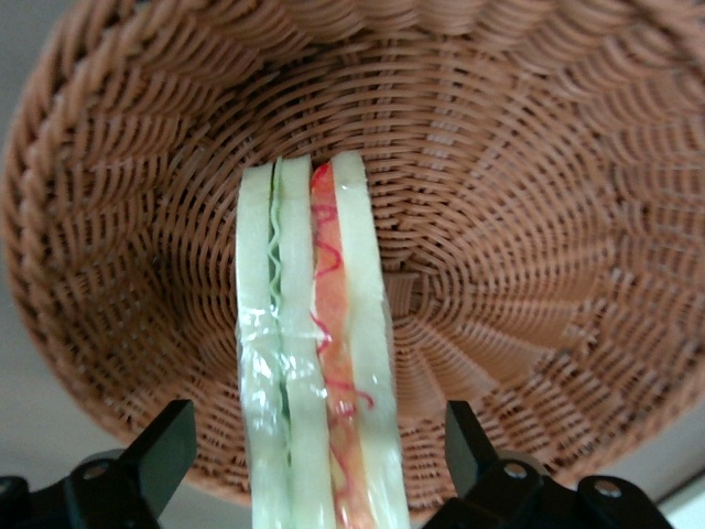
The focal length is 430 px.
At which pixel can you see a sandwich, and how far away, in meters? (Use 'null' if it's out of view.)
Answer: (313, 352), 0.136 m
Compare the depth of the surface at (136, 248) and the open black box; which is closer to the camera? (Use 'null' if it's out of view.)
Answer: null
